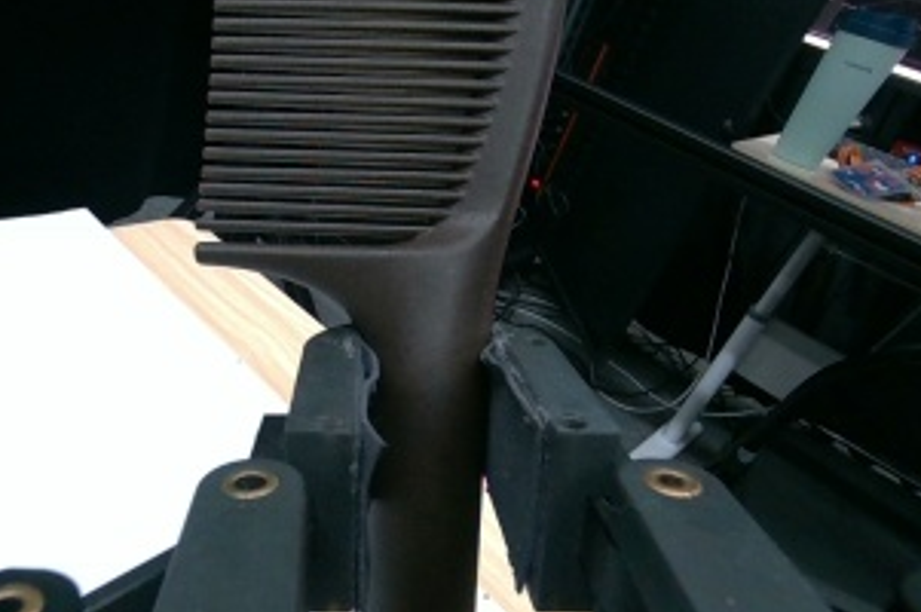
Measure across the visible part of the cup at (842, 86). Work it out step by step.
Actual size ≈ 7.7 cm
Edges: (818, 68), (865, 103)
Size in pixels = sqrt((865 - 818)^2 + (103 - 68)^2) = 59 px
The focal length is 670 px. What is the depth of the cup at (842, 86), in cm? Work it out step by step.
Depth = focal length * actual size / size in pixels = 670 * 7.7 / 59 = 87.4 cm
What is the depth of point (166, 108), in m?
1.31
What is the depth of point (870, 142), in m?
1.26
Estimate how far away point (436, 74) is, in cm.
8.0
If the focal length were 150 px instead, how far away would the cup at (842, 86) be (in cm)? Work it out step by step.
Depth = focal length * actual size / size in pixels = 150 * 7.7 / 59 = 19.6 cm
